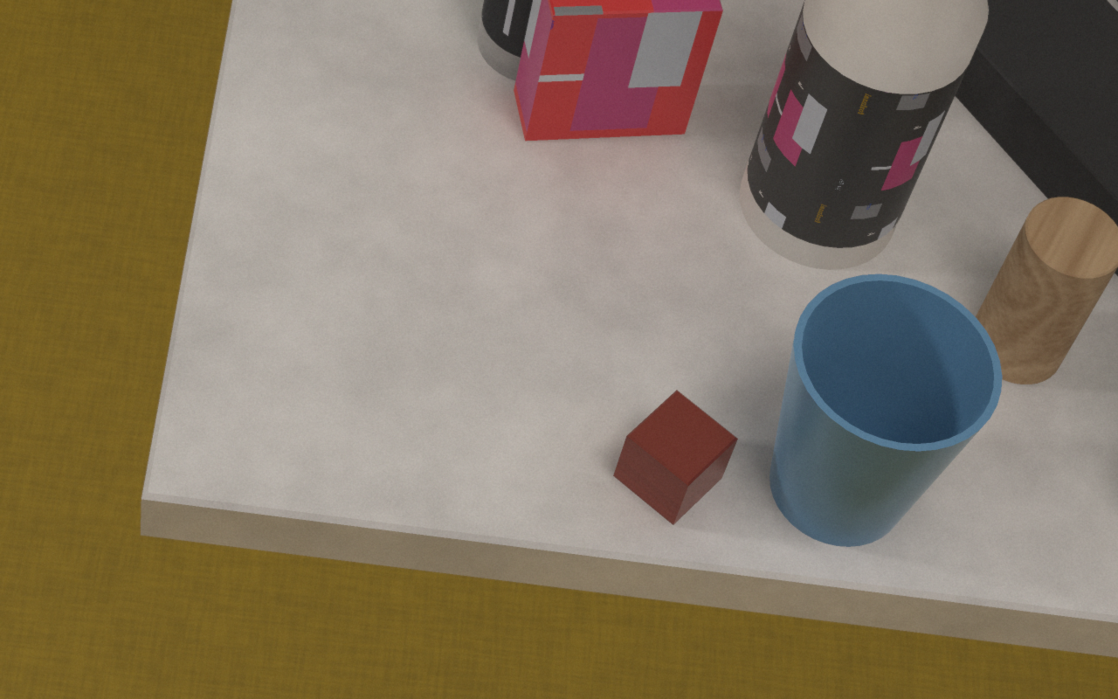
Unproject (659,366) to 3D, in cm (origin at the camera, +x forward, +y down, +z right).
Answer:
(92.8, 0.7, 4.0)

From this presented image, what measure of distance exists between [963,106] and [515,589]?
2.275 feet

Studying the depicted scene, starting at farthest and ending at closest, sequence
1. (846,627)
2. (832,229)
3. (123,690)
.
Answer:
(846,627)
(123,690)
(832,229)

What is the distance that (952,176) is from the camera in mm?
1009

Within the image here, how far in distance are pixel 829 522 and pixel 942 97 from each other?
16.7 cm

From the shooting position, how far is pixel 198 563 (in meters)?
1.609

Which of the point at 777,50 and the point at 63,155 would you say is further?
the point at 63,155

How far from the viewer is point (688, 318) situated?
943 mm

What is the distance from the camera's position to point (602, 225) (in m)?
0.964

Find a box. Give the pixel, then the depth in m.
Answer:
[612,66], 0.952 m

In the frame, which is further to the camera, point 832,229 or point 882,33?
point 832,229

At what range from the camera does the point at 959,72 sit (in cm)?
88.7

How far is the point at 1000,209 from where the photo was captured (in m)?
1.003

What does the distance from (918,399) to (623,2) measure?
0.640ft

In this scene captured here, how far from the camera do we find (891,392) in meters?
0.897

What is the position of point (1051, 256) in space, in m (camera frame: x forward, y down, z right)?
(0.894, -0.035, 0.187)

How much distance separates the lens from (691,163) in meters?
0.990

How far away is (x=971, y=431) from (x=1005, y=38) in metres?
0.254

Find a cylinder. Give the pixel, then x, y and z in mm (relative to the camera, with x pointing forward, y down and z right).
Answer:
(1049, 287), at (899, -24, 187)
